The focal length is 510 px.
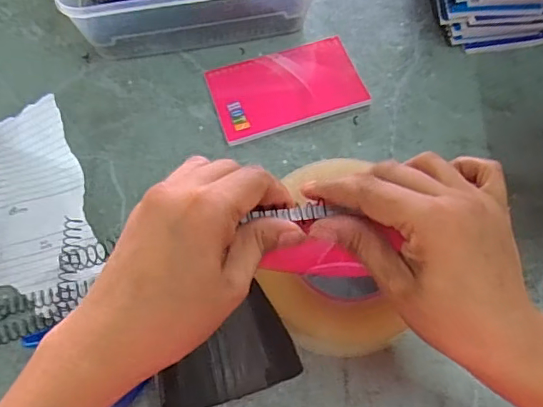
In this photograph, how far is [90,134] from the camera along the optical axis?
1.459 ft

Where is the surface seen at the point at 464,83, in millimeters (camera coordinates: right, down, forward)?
(175, -110, 462)

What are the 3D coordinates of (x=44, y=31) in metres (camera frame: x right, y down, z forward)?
(-0.227, -0.173, 0.507)

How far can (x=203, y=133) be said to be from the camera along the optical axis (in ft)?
1.445

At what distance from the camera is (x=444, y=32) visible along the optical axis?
0.486 meters

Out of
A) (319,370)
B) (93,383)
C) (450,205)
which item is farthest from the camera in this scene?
(319,370)

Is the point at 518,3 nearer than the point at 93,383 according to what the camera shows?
No

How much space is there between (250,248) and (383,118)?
0.250 meters

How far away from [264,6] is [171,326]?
0.340 meters

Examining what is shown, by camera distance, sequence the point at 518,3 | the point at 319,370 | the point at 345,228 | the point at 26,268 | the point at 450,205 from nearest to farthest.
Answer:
the point at 450,205 → the point at 345,228 → the point at 319,370 → the point at 26,268 → the point at 518,3

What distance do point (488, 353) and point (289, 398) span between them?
16.3 centimetres

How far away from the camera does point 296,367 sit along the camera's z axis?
1.002ft

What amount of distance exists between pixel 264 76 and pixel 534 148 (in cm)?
24.1

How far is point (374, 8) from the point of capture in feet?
1.664

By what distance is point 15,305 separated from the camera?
0.373 metres

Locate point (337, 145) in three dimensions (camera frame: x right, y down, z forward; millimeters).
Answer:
(57, -50, 433)

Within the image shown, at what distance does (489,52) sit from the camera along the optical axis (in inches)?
18.72

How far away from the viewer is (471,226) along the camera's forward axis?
221 mm

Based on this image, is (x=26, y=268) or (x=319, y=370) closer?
(x=319, y=370)

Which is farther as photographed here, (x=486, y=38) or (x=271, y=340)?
(x=486, y=38)

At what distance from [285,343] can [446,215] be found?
0.456 ft

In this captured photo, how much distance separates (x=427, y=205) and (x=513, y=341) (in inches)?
2.70

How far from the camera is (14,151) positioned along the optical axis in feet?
1.417
